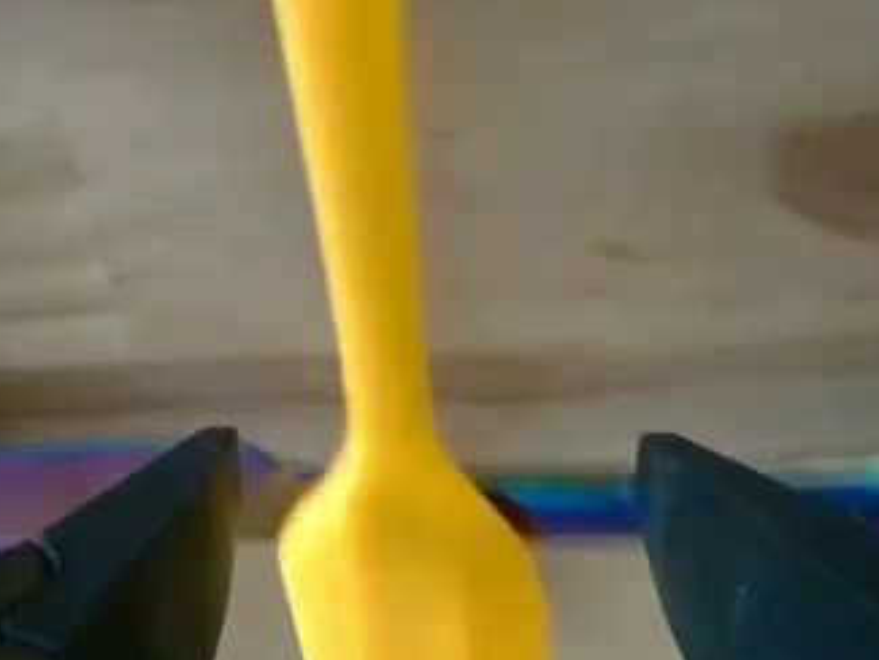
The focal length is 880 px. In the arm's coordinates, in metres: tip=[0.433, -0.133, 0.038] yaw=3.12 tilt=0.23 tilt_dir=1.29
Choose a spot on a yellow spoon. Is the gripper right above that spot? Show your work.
Yellow spoon: at (415, 596)
Spot straight below the gripper: (432, 454)
Offset right in the picture ≈ -0.001 m
Offset up in the picture ≈ -0.024 m
Picture right, in the arm's axes = (cos(yaw), sin(yaw)) = (cos(3.12), sin(3.12)) = (-1.000, 0.022)
Picture up, in the arm's axes = (-sin(yaw), cos(yaw)) = (-0.022, -1.000)
Move = offset right × picture right + offset up × picture up = -0.001 × (-1.000, 0.022) + (-0.024) × (-0.022, -1.000) = (0.002, 0.024) m
Target = tip + move = (0.433, -0.133) + (0.002, 0.024) = (0.435, -0.109) m
Distance to move = √(0.002² + 0.024²) = 0.024 m
Lined up (within 0.02 m)? 0.024 ≥ 0.02, so no
